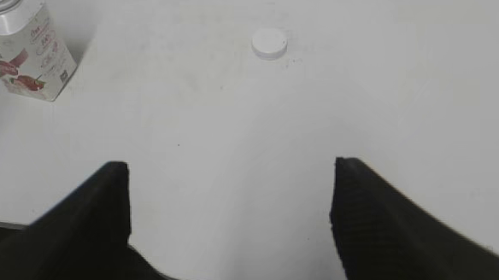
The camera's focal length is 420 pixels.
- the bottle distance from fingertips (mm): 318
